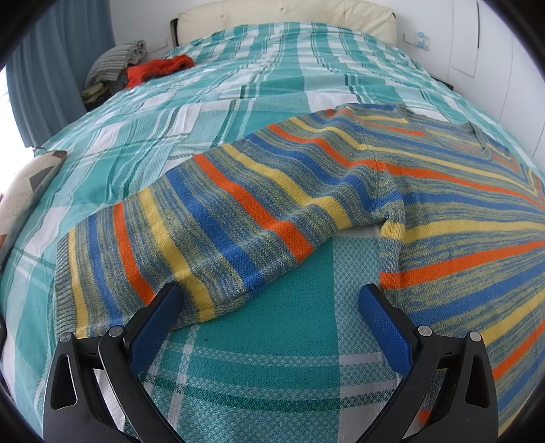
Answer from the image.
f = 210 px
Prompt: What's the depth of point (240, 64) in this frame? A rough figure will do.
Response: 24 in

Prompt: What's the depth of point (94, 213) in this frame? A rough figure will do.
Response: 5 in

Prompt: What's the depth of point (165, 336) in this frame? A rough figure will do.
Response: 3 in

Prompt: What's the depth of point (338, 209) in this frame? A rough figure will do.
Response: 4 in

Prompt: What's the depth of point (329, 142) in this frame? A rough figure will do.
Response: 6 in

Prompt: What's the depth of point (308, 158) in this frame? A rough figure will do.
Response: 6 in

